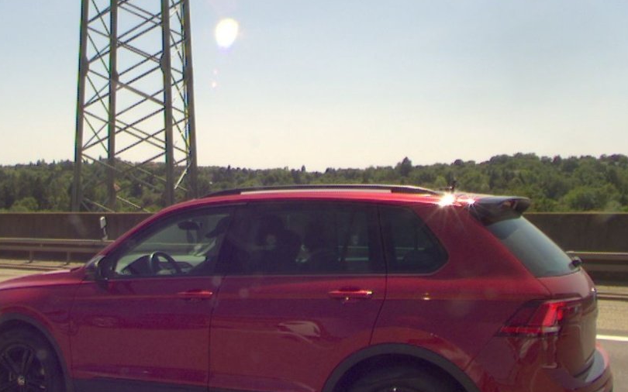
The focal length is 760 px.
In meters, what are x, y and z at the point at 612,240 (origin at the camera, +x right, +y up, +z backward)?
(5.48, -0.82, -15.31)

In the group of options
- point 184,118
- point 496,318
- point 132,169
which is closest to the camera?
point 496,318

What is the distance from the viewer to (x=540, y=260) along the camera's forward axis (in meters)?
4.10

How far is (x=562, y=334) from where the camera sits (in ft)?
13.0

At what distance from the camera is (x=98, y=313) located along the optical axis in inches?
185

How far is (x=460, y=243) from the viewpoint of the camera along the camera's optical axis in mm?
4130

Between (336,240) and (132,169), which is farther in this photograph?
(132,169)

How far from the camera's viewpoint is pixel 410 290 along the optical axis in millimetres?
4074

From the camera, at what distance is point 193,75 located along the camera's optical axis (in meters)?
51.6

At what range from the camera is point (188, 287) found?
4.52 meters

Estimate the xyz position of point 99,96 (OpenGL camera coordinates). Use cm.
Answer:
(-1440, 646, -4968)

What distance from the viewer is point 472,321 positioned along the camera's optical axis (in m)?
3.92

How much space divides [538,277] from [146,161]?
43.6 meters

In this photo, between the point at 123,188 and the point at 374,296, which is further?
the point at 123,188

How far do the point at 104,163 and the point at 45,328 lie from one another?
42922 mm

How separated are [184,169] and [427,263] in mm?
45915

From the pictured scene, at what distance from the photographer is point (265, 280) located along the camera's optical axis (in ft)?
14.2

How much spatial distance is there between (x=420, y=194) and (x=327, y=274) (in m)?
0.67

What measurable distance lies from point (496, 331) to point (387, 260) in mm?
654

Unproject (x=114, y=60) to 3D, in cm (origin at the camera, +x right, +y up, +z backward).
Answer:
(-1399, 916, -5197)

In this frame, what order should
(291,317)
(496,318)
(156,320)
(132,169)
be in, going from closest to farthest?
(496,318) < (291,317) < (156,320) < (132,169)

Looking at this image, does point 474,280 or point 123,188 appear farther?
point 123,188

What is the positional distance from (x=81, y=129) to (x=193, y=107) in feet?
27.8
